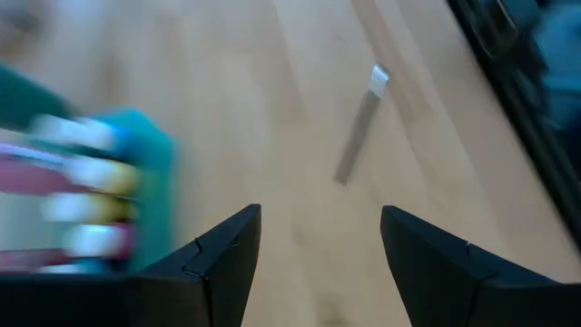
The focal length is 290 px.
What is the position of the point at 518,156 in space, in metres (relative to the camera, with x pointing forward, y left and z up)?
(0.277, -0.214, 0.009)

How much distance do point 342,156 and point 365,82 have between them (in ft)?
0.290

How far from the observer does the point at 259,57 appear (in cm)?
36.3

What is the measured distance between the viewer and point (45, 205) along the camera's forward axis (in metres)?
0.385

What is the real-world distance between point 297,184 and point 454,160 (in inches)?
6.26

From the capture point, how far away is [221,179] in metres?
0.338

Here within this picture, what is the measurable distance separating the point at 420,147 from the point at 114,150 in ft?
1.011

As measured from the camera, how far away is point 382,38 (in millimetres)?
333

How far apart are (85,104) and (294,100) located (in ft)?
0.993

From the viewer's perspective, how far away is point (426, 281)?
76mm

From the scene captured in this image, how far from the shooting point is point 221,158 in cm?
34.4

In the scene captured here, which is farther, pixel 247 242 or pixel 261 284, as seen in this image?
pixel 261 284

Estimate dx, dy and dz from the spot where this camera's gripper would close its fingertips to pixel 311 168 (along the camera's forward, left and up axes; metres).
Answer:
(0.208, -0.010, 0.017)

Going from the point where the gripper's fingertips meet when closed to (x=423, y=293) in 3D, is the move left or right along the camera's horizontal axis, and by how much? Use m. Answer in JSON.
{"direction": "right", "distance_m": 0.024}

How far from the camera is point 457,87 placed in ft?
0.994

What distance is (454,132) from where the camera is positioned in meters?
0.294

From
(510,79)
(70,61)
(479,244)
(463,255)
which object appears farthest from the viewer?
(70,61)

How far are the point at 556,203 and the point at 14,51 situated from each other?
74.9 centimetres

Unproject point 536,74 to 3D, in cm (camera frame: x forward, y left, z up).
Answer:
(26.1, -21.9, 8.2)

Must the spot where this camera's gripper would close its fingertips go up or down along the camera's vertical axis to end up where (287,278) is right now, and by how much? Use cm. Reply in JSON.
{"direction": "down", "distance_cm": 9.4}

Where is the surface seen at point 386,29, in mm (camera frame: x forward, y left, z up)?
(335, -107, 157)

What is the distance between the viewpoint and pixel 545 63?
25.4 centimetres

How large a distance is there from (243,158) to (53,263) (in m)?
0.232

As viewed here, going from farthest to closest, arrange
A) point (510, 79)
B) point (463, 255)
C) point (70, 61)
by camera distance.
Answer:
point (70, 61) → point (510, 79) → point (463, 255)

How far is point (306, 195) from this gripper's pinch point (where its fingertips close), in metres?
0.203

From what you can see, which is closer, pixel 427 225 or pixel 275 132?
pixel 427 225

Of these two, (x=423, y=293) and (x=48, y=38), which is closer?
(x=423, y=293)
